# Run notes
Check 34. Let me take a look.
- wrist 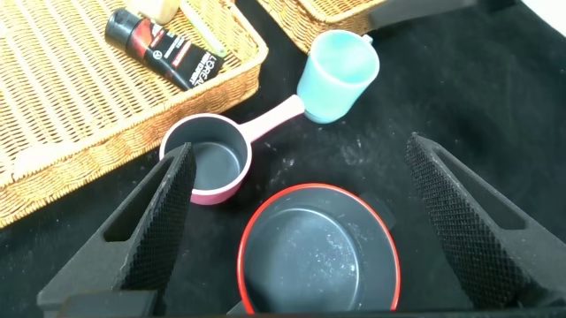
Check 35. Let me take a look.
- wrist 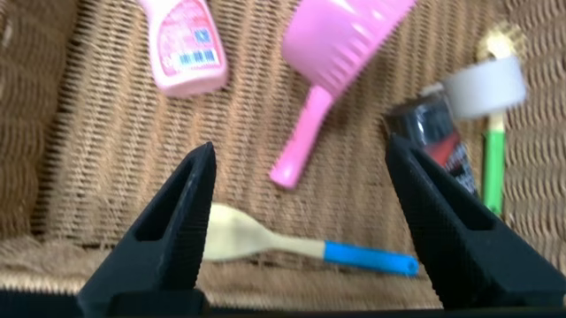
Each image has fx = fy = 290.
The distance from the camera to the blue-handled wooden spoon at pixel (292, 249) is 0.209 meters.
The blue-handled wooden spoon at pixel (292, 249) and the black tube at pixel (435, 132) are 0.134 meters apart.
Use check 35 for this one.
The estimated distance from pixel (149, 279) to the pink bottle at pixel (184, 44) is 0.179 meters.
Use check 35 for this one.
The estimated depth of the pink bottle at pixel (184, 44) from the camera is 0.202 meters.
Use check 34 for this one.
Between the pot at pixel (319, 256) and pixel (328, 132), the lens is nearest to the pot at pixel (319, 256).
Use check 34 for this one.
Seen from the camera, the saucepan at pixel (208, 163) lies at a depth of 0.331 meters.
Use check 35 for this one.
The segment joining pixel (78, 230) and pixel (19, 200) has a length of 0.040 meters.
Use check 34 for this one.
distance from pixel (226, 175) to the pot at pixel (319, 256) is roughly 0.137 meters
